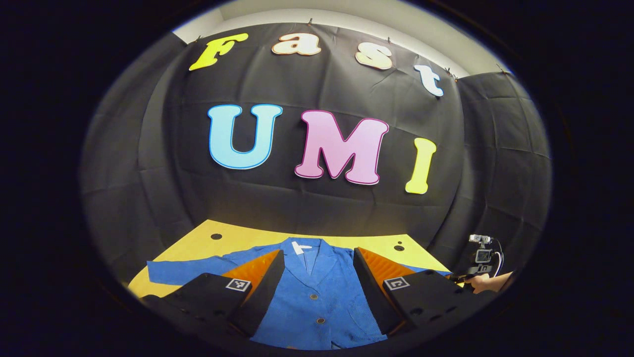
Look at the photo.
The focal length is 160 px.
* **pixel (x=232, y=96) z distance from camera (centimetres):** 54.2
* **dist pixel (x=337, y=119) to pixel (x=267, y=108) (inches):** 11.6
